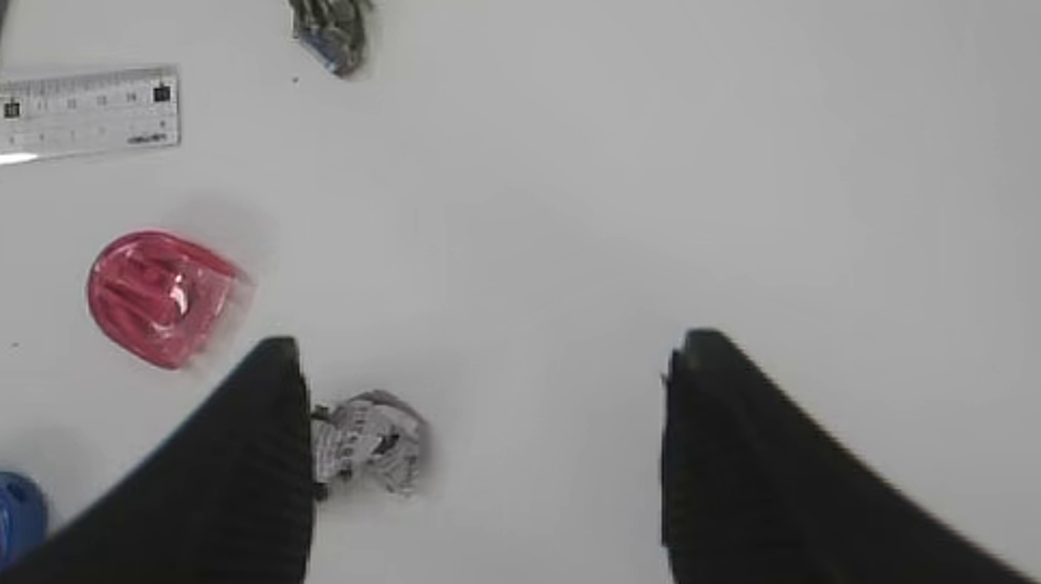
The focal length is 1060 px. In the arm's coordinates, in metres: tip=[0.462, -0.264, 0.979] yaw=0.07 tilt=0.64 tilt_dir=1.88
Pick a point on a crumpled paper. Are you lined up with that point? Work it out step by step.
Crumpled paper: at (371, 438)
Spot straight below the gripper: (589, 355)
Error right in the picture ~ -0.058 m
Error up in the picture ~ -0.021 m
Picture right, in the arm's axes = (cos(yaw), sin(yaw)) = (cos(0.07), sin(0.07)) = (0.998, 0.070)
Picture up, in the arm's axes = (-sin(yaw), cos(yaw)) = (-0.070, 0.998)
Move = error right * picture right + error up * picture up = -0.058 * (0.998, 0.070) + (-0.021) * (-0.070, 0.998) = (-0.056, -0.025) m
Target = tip + move = (0.462, -0.264) + (-0.056, -0.025) = (0.406, -0.289) m
Length of the move = sqrt((-0.056)**2 + (-0.025)**2) = 0.061 m
Lined up (within 0.02 m)? 0.061 >= 0.02, so no
